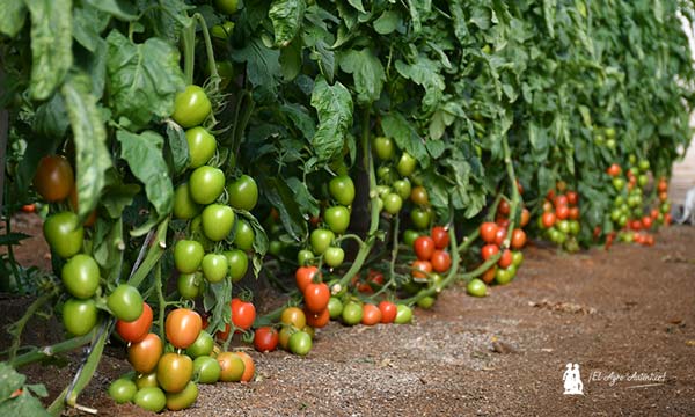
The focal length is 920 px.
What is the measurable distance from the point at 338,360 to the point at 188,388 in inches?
29.4

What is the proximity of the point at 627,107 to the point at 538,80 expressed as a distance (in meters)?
1.33

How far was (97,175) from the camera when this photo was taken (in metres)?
1.31

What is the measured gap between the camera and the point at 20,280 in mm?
2494

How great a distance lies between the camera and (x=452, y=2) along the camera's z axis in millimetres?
2711

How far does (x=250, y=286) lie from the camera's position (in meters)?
2.93

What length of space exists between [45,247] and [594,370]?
2624 millimetres

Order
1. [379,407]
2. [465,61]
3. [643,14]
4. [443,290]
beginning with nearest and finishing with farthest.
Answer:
[379,407]
[465,61]
[443,290]
[643,14]

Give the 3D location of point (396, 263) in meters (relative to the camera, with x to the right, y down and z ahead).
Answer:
(0.20, 0.22, 3.65)

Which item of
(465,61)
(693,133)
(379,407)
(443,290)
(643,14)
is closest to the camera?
(379,407)

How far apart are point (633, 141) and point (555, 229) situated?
0.87 meters

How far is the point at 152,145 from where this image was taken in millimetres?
1561

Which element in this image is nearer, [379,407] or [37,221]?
[379,407]

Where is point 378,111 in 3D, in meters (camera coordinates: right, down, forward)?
(0.09, -0.29, 2.79)

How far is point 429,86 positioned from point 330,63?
388mm

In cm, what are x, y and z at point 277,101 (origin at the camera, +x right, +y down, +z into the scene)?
(-18, -27, 230)

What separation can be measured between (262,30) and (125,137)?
698mm

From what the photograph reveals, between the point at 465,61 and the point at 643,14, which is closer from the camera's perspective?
the point at 465,61

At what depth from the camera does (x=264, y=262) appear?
11.3ft

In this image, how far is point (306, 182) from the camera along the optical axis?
8.89ft

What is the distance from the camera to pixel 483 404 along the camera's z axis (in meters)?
2.27

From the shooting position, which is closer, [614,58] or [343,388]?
[343,388]

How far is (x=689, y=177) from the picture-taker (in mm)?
8000
